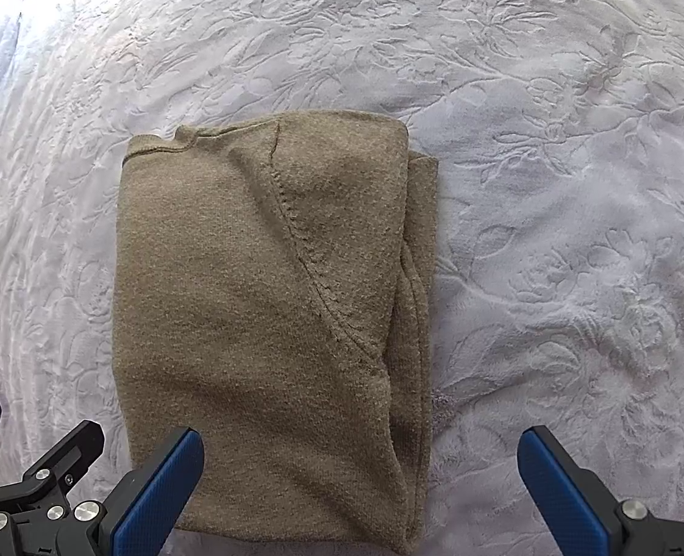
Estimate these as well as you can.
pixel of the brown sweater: <260, 322>
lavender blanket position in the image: <583, 213>
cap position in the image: Cap not visible
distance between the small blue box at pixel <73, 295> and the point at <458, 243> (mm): Not in frame
